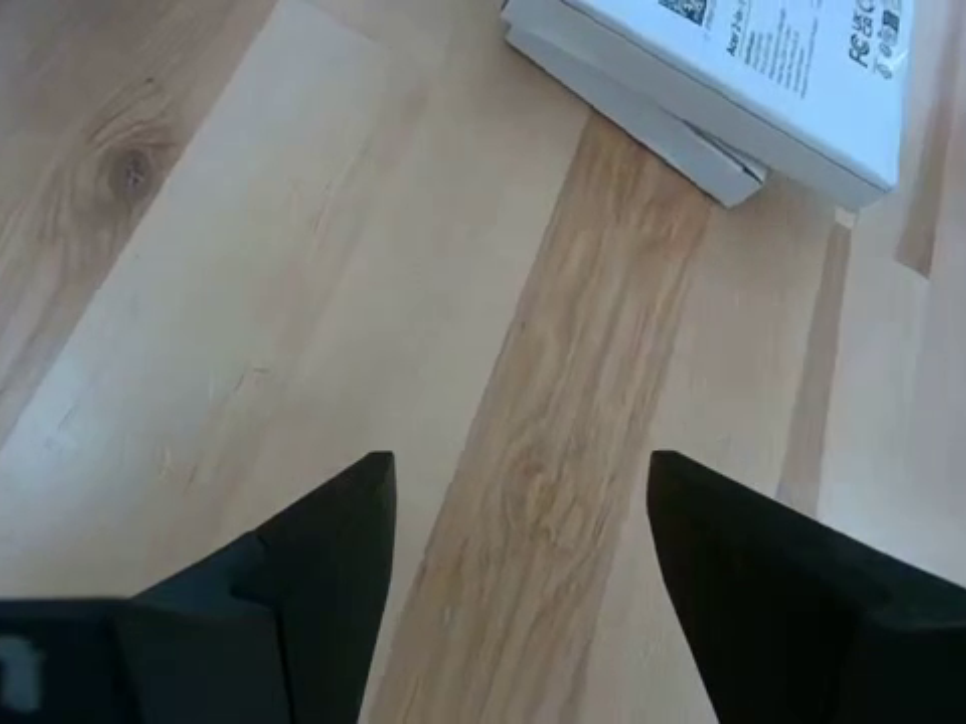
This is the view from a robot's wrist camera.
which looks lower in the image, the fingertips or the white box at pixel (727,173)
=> the fingertips
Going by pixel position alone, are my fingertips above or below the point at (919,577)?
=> above
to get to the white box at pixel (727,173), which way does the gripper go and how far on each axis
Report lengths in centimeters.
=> 6.3 cm to the right / 4.5 cm up / 9.7 cm forward
